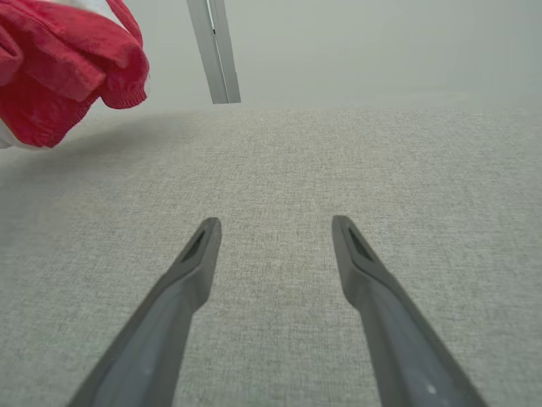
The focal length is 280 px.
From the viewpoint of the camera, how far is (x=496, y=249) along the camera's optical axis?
151mm

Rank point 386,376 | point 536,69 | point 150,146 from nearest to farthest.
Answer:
point 386,376, point 150,146, point 536,69

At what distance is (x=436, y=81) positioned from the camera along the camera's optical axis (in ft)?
1.88

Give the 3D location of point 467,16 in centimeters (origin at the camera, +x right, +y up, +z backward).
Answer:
(35.8, 34.0, -49.7)

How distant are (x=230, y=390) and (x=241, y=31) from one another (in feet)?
2.03

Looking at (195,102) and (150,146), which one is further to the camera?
(195,102)

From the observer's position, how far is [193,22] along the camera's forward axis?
561 mm

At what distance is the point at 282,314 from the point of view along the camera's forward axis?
13.5 cm

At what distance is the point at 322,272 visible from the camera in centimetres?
14.9

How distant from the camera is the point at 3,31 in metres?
0.17

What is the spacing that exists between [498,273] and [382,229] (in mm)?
59

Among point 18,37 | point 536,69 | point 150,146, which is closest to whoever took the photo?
point 18,37

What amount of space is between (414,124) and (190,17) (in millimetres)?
521

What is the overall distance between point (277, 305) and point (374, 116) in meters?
0.22

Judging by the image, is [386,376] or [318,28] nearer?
[386,376]

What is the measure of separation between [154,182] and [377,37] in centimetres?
53.2

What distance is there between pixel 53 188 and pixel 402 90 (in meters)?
0.64

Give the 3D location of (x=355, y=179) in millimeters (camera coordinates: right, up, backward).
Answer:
(61, 17, -201)

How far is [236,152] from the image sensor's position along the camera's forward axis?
0.24 m

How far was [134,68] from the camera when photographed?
21.9 centimetres

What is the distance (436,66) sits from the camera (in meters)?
0.56

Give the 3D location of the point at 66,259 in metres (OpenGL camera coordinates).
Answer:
(-0.130, -0.036, -0.173)
